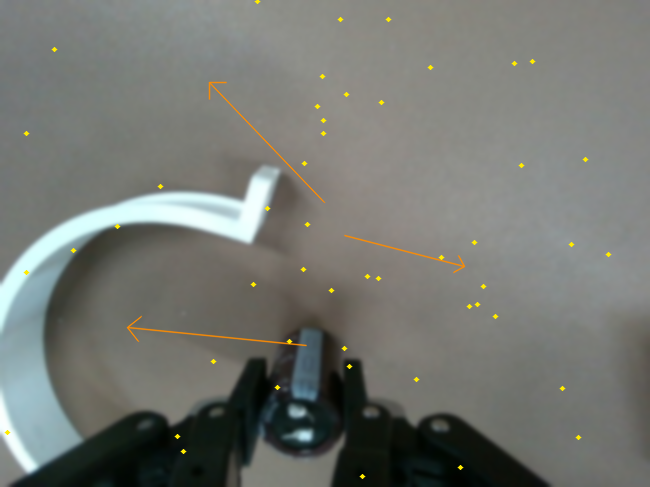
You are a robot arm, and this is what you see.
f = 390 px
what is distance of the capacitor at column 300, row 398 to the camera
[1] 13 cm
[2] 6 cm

1

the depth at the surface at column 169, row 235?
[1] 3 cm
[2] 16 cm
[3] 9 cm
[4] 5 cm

2

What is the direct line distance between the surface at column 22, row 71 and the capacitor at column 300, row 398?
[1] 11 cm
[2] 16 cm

2

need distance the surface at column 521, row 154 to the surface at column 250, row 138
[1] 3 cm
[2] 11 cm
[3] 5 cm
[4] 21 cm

2

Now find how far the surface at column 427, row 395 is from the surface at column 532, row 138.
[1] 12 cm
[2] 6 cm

1

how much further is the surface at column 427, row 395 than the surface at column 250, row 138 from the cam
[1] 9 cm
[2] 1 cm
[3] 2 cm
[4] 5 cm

3

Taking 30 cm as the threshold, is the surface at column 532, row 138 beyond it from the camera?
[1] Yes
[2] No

2

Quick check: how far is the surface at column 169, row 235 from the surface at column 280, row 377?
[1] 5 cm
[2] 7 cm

2

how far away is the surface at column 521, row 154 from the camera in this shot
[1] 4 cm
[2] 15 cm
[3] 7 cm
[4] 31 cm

2

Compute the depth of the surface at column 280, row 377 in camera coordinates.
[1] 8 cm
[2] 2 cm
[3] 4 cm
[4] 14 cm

4

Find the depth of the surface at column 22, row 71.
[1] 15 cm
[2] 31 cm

1

